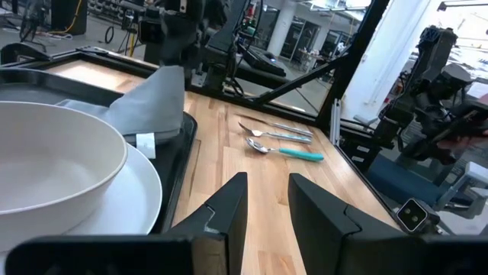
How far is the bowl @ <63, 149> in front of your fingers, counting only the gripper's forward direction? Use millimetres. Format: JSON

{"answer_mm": 169}

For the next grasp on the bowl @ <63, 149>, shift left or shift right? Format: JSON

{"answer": "left"}

